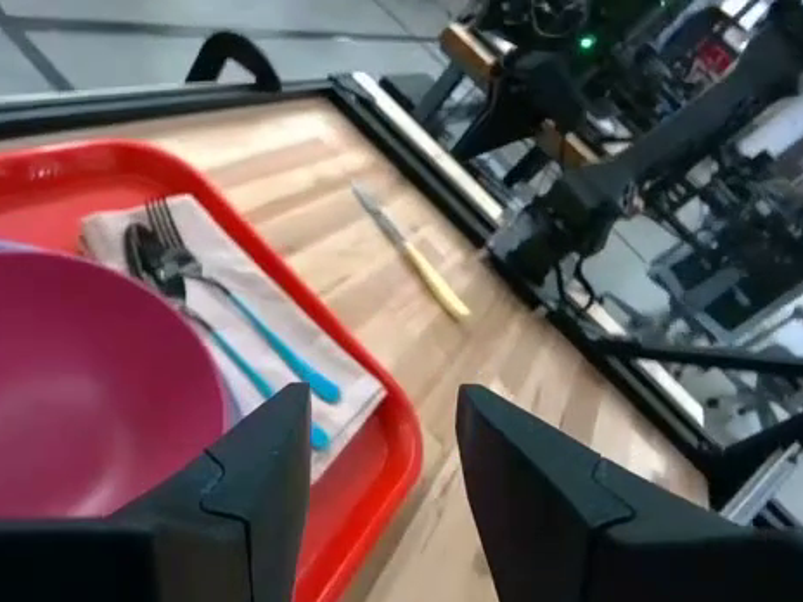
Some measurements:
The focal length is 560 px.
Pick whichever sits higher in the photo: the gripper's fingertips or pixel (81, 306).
pixel (81, 306)

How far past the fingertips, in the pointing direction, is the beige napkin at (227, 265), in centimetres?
around 34.1 centimetres

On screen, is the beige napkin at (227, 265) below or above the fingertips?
above

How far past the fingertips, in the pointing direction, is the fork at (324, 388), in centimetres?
around 28.4 centimetres

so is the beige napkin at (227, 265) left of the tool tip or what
yes

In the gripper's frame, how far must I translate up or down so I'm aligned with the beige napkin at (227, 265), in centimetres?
6.0 centimetres down

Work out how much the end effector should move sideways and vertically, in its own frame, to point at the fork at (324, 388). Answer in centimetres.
2.4 centimetres to the left, 14.1 centimetres down

